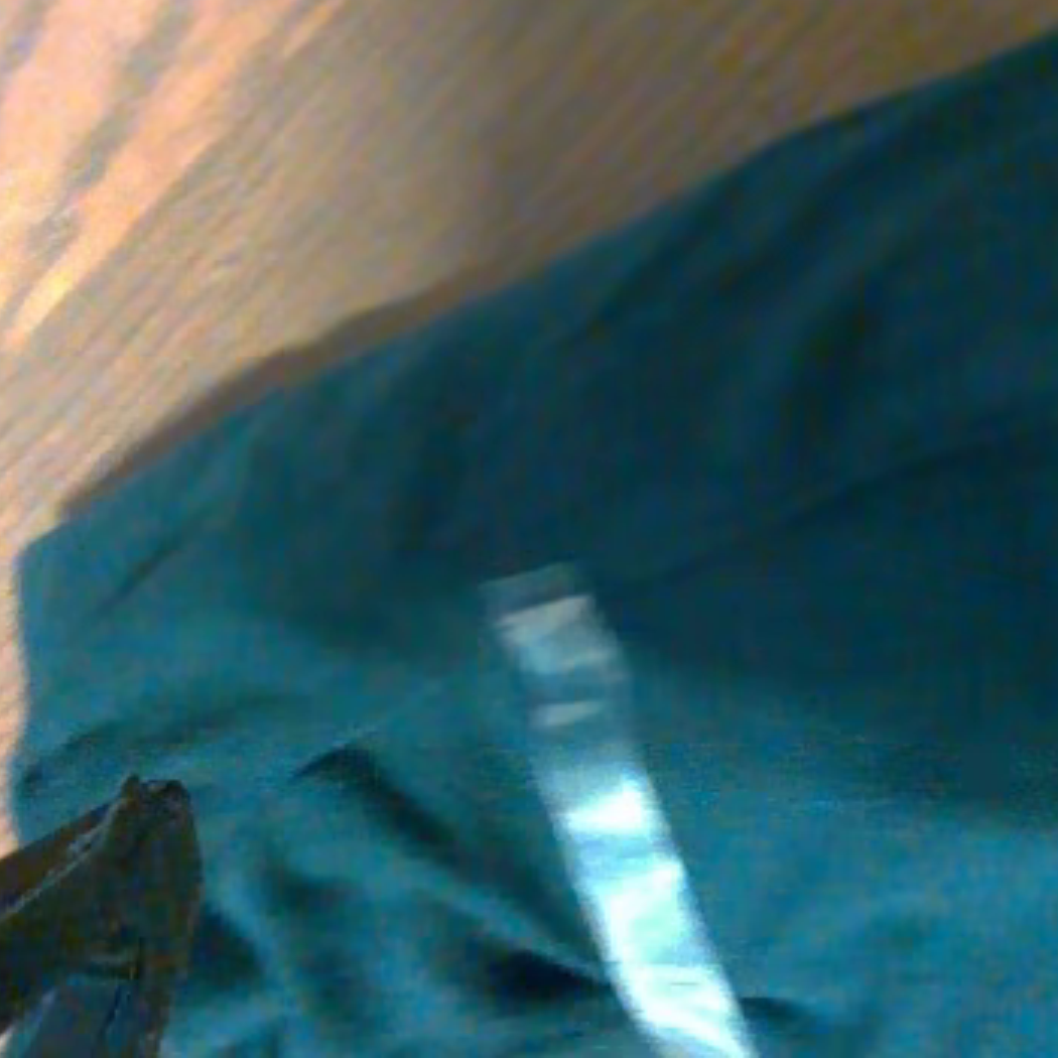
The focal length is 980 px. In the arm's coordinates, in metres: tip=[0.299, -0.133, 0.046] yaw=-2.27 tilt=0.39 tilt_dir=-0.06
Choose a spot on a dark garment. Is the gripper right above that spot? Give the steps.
Dark garment: pixel (1011, 439)
Spot straight below the gripper: (708, 779)
Error right in the picture ≈ 0.033 m
Error up in the picture ≈ 0.040 m
Picture right, in the arm's axes = (cos(yaw), sin(yaw)) = (cos(-2.27), sin(-2.27)) = (-0.644, -0.765)
Picture up, in the arm's axes = (-sin(yaw), cos(yaw)) = (0.765, -0.644)
Move = error right × picture right + error up × picture up = 0.033 × (-0.644, -0.765) + 0.040 × (0.765, -0.644) = (0.009, -0.051) m
Goal = tip + move = (0.299, -0.133) + (0.009, -0.051) = (0.308, -0.184) m
Length of the move = √(0.009² + (-0.051)²) = 0.052 m
Lined up (within 0.02 m)? 0.052 ≥ 0.02, so no
